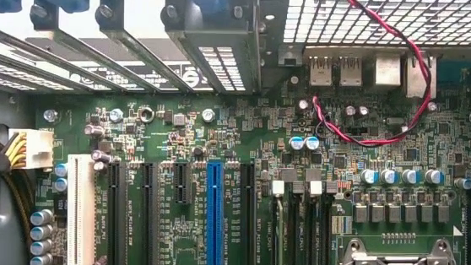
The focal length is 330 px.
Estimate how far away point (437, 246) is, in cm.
21.1
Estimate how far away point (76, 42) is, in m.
0.116
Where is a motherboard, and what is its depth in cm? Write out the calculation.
Pixel: (216, 192)
Endpoints: (52, 217), (467, 205)
Apparent size = √((467 - 52)² + (217 - 205)²) = 415 px
Actual size ≈ 26.5 cm
Depth = focal length · actual size / apparent size = 330 · 26.5 / 415 = 21.1 cm
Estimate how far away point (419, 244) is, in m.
0.211
